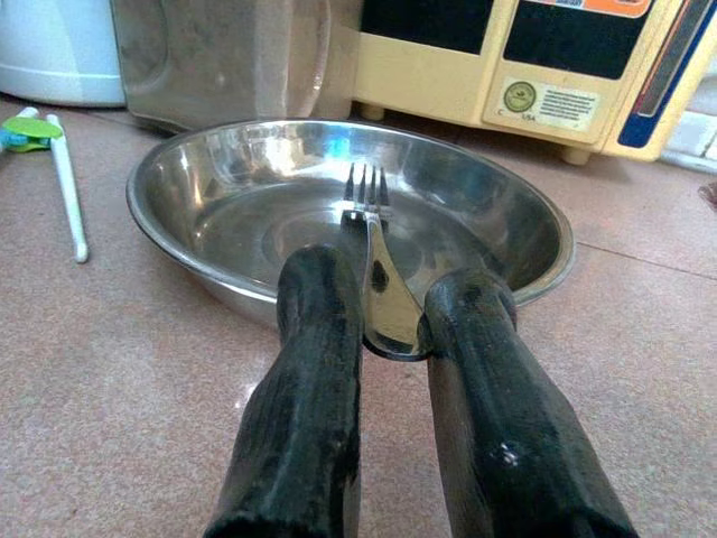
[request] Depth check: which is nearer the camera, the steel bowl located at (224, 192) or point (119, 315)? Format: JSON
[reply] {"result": "point (119, 315)"}
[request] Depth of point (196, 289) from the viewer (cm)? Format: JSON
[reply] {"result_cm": 16.2}
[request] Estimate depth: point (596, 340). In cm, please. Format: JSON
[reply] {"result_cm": 16.9}
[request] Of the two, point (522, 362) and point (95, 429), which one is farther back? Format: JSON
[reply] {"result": "point (95, 429)"}
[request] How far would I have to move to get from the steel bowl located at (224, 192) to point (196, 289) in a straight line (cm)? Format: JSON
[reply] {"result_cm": 5.6}
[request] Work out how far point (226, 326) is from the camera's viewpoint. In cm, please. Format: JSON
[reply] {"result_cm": 14.9}
